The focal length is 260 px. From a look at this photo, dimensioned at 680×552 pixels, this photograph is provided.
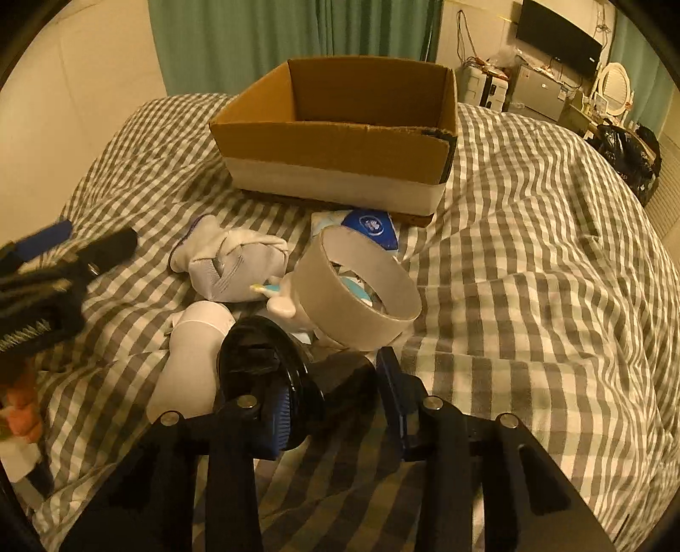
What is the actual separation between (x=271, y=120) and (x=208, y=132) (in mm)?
133

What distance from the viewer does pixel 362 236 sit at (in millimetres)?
191

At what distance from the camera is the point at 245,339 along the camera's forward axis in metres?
0.116

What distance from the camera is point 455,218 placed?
0.238 meters

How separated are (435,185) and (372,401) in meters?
0.173

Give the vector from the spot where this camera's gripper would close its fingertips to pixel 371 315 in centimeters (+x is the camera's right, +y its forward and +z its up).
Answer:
(1.5, 0.1, 2.2)

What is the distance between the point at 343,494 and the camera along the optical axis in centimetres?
8.0

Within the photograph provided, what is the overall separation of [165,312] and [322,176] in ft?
0.583

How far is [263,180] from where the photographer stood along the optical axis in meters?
0.244

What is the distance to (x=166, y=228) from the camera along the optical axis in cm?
23.2

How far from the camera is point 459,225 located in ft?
0.771

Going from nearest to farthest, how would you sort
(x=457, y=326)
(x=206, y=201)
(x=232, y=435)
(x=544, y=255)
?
(x=232, y=435), (x=457, y=326), (x=544, y=255), (x=206, y=201)

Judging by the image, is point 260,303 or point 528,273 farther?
point 260,303

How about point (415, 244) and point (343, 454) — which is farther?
point (415, 244)

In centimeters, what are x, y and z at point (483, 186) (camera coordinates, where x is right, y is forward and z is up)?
(15.9, 24.5, 11.0)

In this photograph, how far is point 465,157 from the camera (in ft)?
0.958

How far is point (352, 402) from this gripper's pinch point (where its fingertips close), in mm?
25

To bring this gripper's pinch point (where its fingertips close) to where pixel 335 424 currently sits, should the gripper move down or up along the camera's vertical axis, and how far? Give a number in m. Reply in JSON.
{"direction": "down", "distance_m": 0.030}

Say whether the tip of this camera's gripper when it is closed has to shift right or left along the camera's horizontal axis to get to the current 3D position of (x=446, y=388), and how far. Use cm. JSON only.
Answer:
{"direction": "right", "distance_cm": 4.7}

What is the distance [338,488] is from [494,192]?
0.293 meters

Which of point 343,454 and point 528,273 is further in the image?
point 528,273

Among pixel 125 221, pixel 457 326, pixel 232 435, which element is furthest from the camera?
pixel 125 221

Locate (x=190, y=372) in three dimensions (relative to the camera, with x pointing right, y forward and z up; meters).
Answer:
(-0.081, 0.120, -0.047)

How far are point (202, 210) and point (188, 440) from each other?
10.28 inches

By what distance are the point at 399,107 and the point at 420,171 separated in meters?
0.191

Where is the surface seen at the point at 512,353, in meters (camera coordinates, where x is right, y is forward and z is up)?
(0.093, 0.116, -0.037)

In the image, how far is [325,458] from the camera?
4.00 inches
